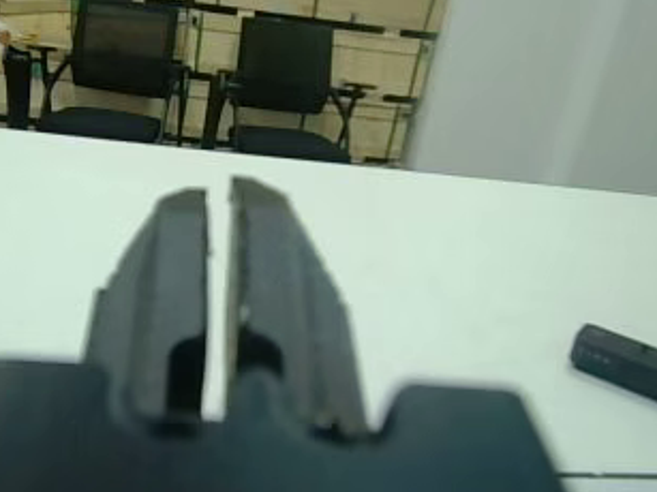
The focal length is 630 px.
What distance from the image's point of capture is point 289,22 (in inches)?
100.96

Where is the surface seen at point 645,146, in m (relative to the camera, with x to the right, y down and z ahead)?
(1.305, -0.416, 2.951)

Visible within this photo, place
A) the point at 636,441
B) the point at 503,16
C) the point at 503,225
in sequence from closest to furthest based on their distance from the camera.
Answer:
1. the point at 636,441
2. the point at 503,225
3. the point at 503,16

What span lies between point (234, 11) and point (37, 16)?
3.062 ft

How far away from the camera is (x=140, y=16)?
238.1 cm

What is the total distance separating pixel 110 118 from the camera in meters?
2.391

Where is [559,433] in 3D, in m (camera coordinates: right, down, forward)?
(0.095, 0.078, 0.285)

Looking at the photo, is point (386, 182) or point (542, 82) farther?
point (542, 82)

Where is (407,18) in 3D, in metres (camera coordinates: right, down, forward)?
(0.354, -1.052, 3.052)

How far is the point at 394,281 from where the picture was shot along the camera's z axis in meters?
0.417

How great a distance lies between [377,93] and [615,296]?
2.794 metres

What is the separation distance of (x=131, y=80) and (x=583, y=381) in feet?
8.005

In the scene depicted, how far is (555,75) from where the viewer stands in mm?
2859

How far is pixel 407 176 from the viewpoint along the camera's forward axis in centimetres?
72.6

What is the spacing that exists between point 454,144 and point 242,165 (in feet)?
7.922

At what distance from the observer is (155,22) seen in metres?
2.411

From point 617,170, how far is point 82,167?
2.845 metres

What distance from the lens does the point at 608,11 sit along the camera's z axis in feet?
9.118

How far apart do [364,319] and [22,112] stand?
222.1 centimetres

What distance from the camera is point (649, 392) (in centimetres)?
33.2

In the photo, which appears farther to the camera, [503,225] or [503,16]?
[503,16]

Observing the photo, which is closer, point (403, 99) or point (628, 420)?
point (628, 420)

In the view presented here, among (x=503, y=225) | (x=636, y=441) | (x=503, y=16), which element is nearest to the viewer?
(x=636, y=441)
